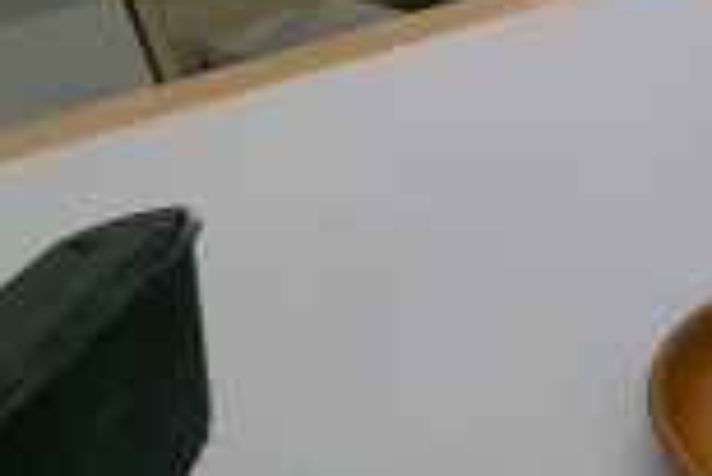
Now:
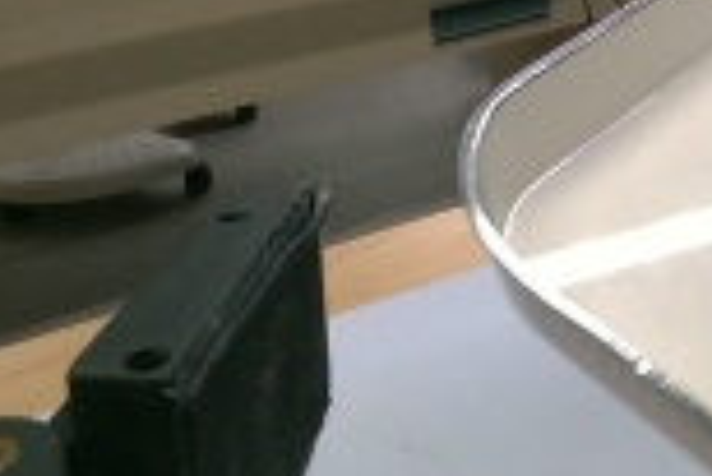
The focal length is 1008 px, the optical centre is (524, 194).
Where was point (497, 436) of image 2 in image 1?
out of view
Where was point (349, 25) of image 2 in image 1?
out of view
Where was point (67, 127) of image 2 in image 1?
out of view
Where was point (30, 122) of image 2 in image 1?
out of view
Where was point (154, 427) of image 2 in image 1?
on the gripper
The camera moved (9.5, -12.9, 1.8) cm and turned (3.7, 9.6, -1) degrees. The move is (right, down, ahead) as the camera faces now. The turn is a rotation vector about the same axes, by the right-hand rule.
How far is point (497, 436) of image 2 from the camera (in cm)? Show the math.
Match in image 1: out of view, so can't triangulate
Depth ≈ 36.9 cm
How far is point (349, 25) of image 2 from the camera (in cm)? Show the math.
Match in image 1: out of view, so can't triangulate
Depth ≈ 145.0 cm
